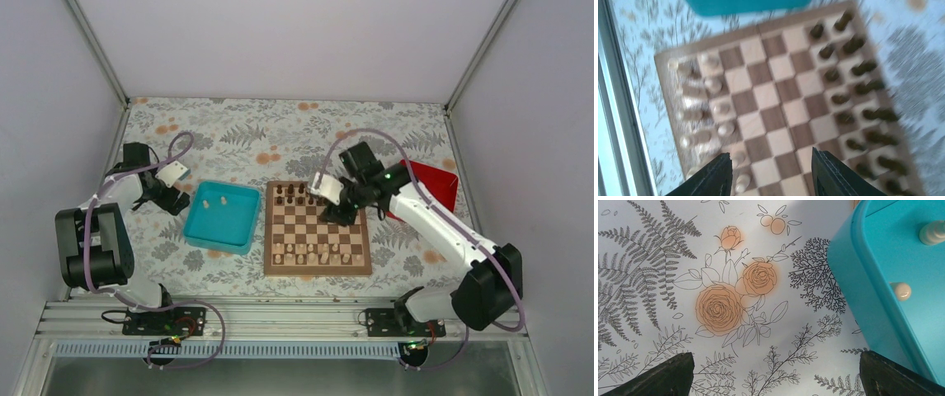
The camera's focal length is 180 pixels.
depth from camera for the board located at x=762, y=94 Estimated at 22.7 cm.
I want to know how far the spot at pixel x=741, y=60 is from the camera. Looks like 23.1 cm.
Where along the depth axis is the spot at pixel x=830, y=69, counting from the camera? It's roughly 23.0 cm from the lens.
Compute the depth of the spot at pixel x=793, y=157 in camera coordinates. I'd estimate 22.1 cm.
